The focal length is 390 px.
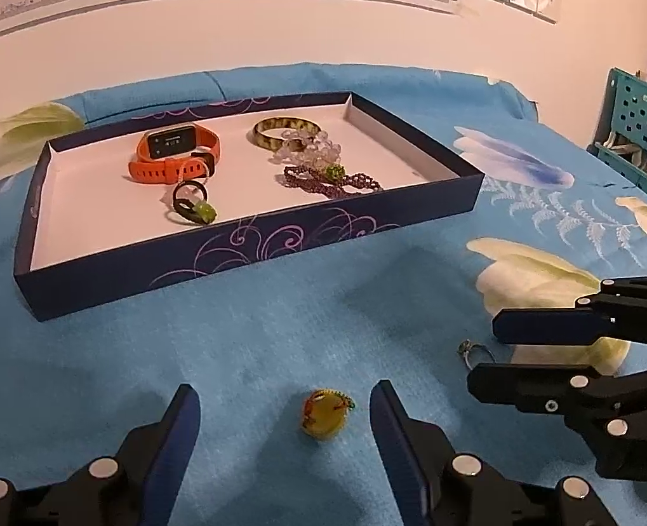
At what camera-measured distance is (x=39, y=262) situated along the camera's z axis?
182 millimetres

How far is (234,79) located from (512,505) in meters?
0.422

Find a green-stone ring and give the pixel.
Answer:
(195, 206)

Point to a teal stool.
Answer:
[640,122]

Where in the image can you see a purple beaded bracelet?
(332, 179)

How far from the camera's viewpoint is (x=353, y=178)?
0.284 meters

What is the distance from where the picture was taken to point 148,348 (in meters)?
0.157

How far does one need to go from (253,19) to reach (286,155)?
0.657ft

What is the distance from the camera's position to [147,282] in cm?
18.0

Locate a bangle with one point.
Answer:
[287,128]

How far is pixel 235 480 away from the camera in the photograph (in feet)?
0.391

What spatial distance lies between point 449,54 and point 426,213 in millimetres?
391

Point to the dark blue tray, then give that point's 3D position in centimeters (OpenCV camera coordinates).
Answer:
(256, 252), at (-3.5, -0.6, 20.3)

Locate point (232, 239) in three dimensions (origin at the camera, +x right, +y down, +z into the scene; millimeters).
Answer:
(-45, -12, 190)

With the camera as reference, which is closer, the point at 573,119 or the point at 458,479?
the point at 458,479

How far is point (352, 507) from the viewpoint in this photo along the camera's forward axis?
0.116 m

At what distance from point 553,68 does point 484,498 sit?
829mm

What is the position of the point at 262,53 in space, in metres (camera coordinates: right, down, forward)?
(-0.063, -0.238, 0.392)

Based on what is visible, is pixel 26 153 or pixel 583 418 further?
pixel 26 153

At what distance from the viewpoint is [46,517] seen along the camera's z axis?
53 mm

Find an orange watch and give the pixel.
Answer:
(173, 154)

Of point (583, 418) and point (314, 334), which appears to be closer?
point (583, 418)

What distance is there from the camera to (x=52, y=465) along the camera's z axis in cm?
10.6
